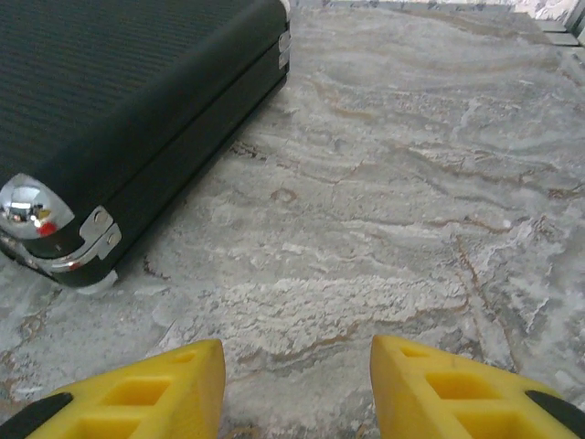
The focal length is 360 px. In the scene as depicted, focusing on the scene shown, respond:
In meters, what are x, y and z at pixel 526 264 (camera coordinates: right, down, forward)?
(0.117, 0.023, 0.178)

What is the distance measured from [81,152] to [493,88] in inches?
11.24

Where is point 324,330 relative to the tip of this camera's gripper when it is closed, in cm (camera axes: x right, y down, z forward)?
(1.3, 1.3, 6.4)

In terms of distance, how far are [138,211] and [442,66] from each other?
0.880 ft

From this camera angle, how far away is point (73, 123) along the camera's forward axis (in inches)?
5.40

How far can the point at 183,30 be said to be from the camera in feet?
0.618

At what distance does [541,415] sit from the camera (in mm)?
56

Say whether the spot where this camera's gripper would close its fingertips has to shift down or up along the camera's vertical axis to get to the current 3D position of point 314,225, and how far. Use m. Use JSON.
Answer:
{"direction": "up", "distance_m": 0.032}

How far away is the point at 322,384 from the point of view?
0.470ft

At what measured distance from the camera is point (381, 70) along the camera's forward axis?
0.290 meters

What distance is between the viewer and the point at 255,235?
0.188 meters

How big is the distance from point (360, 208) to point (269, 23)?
4.78 inches

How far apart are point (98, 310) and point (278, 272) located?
0.084 m

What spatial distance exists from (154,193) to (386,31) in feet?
0.927

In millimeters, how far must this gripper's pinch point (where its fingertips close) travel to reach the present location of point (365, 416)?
64

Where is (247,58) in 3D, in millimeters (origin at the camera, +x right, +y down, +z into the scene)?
(-26, -89, 196)

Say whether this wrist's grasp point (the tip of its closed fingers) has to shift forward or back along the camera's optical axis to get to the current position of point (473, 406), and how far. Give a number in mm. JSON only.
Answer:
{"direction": "back", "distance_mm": 34}

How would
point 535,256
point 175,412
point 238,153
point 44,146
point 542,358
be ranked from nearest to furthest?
1. point 175,412
2. point 44,146
3. point 542,358
4. point 535,256
5. point 238,153

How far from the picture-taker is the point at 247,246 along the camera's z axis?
0.603 ft

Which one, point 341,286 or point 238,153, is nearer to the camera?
point 341,286

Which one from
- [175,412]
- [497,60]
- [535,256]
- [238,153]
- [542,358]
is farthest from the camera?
[497,60]

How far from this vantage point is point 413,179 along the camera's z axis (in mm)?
213

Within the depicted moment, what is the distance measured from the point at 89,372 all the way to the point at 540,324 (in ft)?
0.647

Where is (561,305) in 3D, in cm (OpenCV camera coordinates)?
(12.5, 4.0, 16.4)

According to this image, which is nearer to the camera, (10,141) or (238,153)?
(10,141)

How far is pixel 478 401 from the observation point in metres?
0.060

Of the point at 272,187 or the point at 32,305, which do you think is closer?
the point at 32,305
